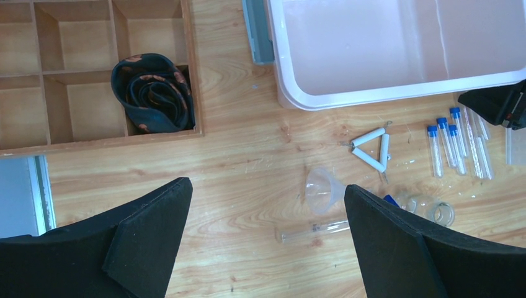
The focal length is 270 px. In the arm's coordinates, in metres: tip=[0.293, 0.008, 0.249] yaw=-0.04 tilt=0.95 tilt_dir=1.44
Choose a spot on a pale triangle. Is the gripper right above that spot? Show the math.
Pale triangle: pixel (368, 136)
Where the gripper would land: (245, 176)
Offset right in the picture ≈ 0.184 m
Offset up in the picture ≈ 0.063 m
Picture right, in the arm's axes = (cos(yaw), sin(yaw)) = (cos(-0.04), sin(-0.04)) = (0.999, -0.040)
Picture up, in the arm's axes = (-sin(yaw), cos(yaw)) = (0.040, 0.999)
Move = offset right × picture right + offset up × picture up = 0.184 × (0.999, -0.040) + 0.063 × (0.040, 0.999) = (0.186, 0.056) m
Target = tip + move = (0.293, 0.008) + (0.186, 0.056) = (0.479, 0.064) m
Length of the move = √(0.186² + 0.056²) = 0.194 m
Lined up (within 0.02 m)? 0.194 ≥ 0.02, so no
